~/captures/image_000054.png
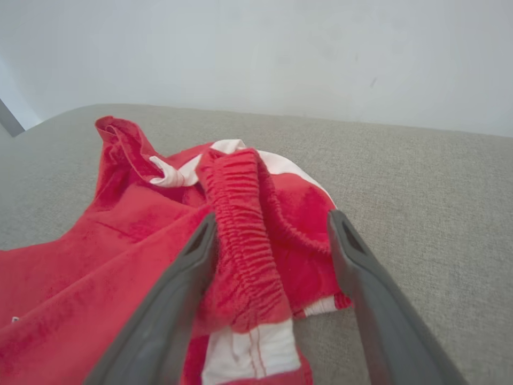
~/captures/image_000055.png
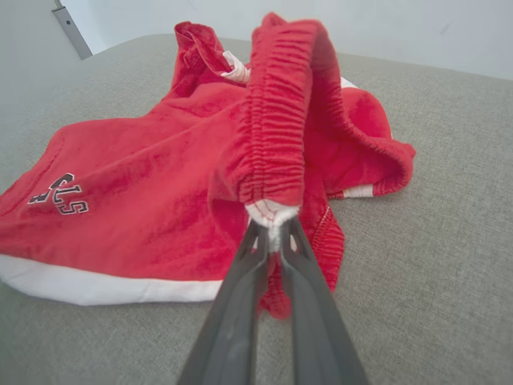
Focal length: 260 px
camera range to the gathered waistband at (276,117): 0.10 m.
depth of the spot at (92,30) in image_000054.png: 0.64 m.
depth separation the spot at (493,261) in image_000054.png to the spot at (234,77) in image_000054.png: 0.40 m.
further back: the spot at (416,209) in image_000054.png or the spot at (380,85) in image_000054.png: The spot at (380,85) in image_000054.png.
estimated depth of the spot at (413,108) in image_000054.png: 0.42 m.
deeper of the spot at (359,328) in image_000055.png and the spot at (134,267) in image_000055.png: The spot at (134,267) in image_000055.png.
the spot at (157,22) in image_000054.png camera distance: 0.56 m.
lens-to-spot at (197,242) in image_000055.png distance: 0.15 m.
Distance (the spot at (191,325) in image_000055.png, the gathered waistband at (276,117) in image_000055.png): 0.11 m.
